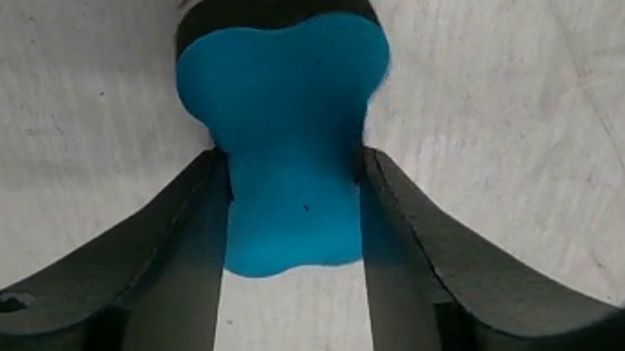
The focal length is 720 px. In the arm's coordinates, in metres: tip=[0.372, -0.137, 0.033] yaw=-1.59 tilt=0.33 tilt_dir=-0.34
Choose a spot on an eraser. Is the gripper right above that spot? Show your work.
Eraser: pixel (284, 99)
Spot straight below the gripper: (292, 163)
Offset right in the image ≈ -0.002 m
Offset up in the image ≈ 0.020 m
Image right, in the arm's axes = (cos(yaw), sin(yaw)) = (cos(-1.59), sin(-1.59)) = (-0.019, -1.000)
Image up, in the arm's axes = (-sin(yaw), cos(yaw)) = (1.000, -0.019)
Move = offset right × image right + offset up × image up = -0.002 × (-0.019, -1.000) + 0.020 × (1.000, -0.019) = (0.020, 0.002) m
New position = tip + move = (0.372, -0.137) + (0.020, 0.002) = (0.392, -0.135) m
Length of the move = √(0.020² + 0.002²) = 0.02010 m
Lined up (within 0.02 m)? 0.02010 ≥ 0.02, so no
